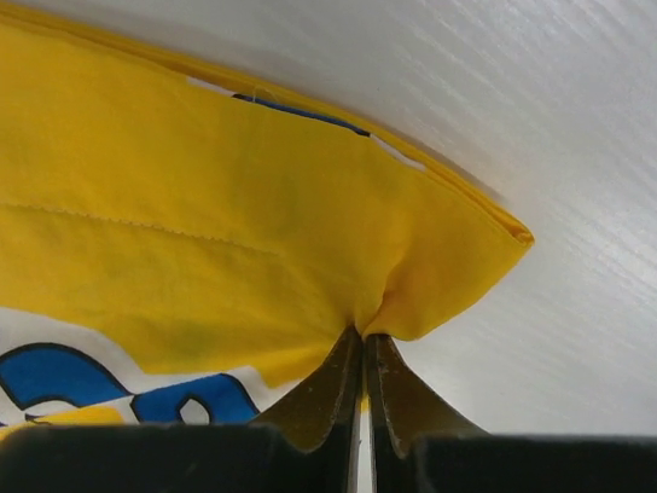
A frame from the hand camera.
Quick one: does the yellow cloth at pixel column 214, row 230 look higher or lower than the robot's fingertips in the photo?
In the photo, the yellow cloth at pixel column 214, row 230 appears higher than the robot's fingertips.
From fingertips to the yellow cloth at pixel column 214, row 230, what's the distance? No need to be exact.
I estimate 2 in.
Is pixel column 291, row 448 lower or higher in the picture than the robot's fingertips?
In the picture, pixel column 291, row 448 appears lower than the robot's fingertips.
